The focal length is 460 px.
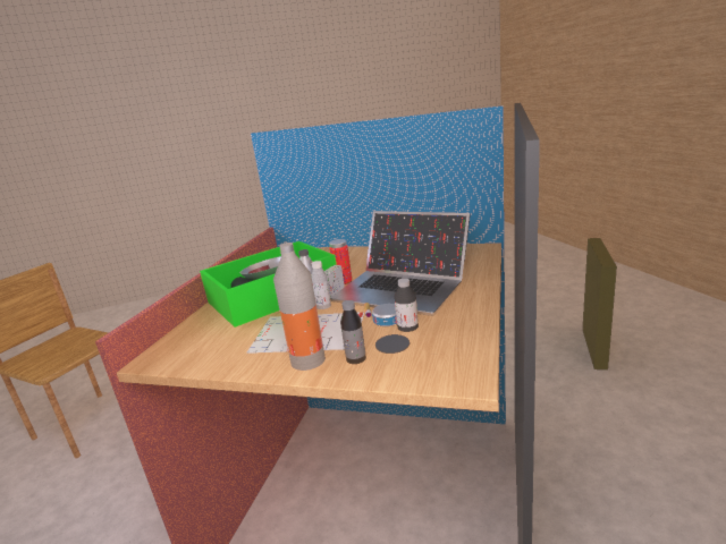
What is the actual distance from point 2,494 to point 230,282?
1.594 m

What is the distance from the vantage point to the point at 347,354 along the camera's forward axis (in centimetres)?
112.8

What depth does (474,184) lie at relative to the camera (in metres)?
1.756

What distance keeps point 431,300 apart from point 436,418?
1.057m

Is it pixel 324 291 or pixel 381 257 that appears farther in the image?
pixel 381 257

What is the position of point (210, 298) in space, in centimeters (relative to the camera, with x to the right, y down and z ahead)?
(-51.3, 9.0, 155.5)

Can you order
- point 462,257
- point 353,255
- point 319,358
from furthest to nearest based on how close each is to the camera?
point 353,255, point 462,257, point 319,358

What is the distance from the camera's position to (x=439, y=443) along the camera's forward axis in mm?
2069

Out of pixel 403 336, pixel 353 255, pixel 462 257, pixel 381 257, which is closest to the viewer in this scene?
pixel 403 336

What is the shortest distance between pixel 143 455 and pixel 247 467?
2.010ft

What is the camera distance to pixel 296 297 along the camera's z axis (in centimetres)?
106.2

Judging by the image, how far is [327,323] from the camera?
4.430 ft

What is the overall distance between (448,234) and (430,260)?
0.105 m

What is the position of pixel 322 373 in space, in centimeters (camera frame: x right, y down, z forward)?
(-9.7, 24.4, 111.1)

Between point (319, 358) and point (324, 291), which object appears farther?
point (324, 291)

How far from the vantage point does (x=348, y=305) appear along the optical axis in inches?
42.71

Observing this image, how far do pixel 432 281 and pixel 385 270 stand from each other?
19.9 cm

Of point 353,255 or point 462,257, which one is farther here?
point 353,255

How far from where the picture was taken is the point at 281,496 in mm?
1896

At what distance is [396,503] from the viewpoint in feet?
5.900

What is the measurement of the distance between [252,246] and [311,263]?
0.542 metres

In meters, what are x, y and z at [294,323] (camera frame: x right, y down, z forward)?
(-0.161, 0.121, 1.085)

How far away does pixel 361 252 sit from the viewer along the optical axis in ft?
6.278
